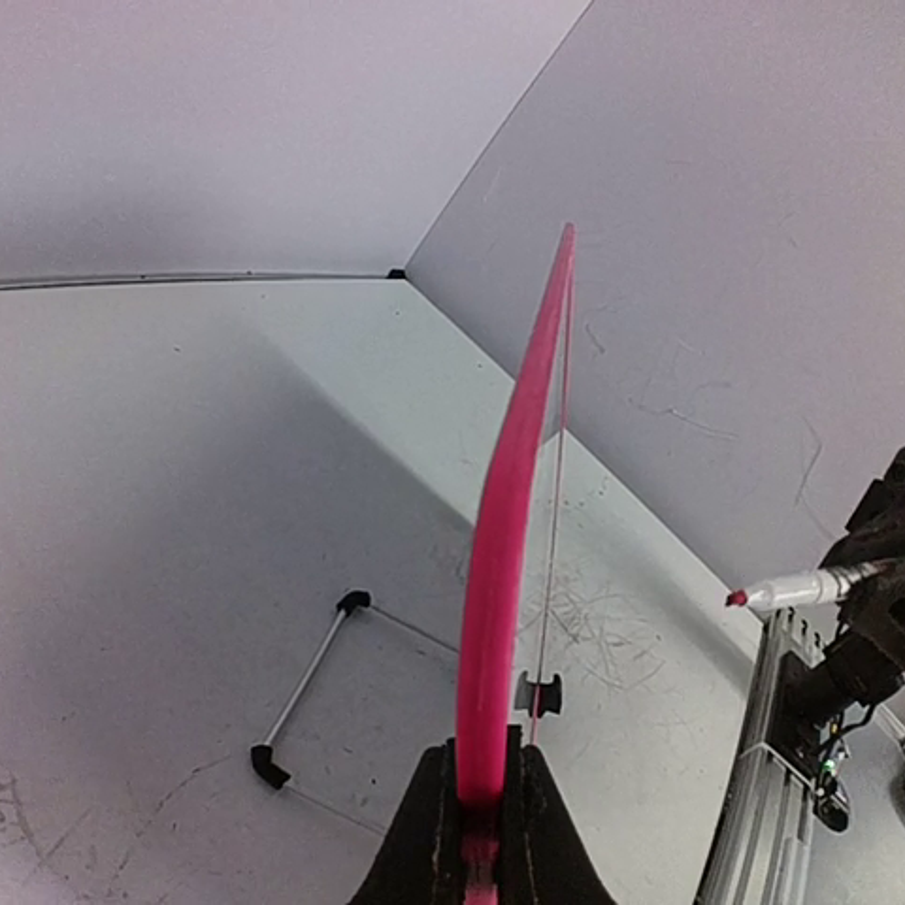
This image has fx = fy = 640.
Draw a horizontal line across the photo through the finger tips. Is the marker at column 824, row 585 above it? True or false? true
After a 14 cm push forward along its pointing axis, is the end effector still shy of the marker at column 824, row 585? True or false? false
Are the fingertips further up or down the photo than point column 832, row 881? up
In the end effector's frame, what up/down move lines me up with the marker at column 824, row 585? 2.1 cm down
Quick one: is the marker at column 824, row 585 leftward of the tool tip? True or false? false
